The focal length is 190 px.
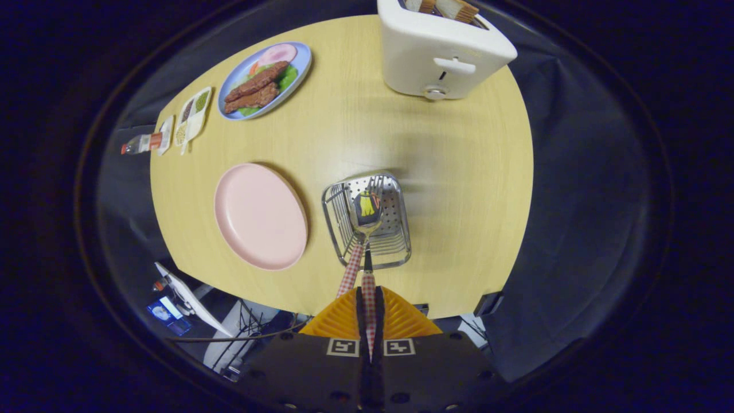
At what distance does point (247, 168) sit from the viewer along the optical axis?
24.3 centimetres

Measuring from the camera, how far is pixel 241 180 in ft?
0.856

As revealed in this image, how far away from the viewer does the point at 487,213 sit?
264 millimetres

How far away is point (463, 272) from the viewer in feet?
0.969

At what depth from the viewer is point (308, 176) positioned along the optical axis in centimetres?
26.5

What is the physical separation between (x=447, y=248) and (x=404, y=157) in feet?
0.596

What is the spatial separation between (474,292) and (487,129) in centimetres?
36.1

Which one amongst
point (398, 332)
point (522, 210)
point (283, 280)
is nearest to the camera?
point (398, 332)

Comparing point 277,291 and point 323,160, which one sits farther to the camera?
point 277,291

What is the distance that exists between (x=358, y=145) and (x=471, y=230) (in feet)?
0.773

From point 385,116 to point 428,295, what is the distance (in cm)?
36.8

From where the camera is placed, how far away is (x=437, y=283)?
0.996 feet

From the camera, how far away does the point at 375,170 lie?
0.844ft

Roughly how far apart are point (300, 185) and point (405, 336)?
0.867ft

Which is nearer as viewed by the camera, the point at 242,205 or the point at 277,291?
the point at 242,205

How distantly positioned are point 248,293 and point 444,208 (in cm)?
51.3

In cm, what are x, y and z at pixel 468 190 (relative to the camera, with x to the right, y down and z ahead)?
(14.8, -3.4, 25.7)

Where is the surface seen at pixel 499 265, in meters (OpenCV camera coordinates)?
(0.257, 0.131, 0.289)

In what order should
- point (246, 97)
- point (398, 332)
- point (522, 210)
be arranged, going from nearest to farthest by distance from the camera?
point (398, 332) < point (246, 97) < point (522, 210)

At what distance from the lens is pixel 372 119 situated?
237mm

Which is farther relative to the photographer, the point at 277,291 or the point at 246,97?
the point at 277,291

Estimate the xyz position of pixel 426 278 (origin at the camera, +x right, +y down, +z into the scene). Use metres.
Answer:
(0.098, 0.143, 0.301)

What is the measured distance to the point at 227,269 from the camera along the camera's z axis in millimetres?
335
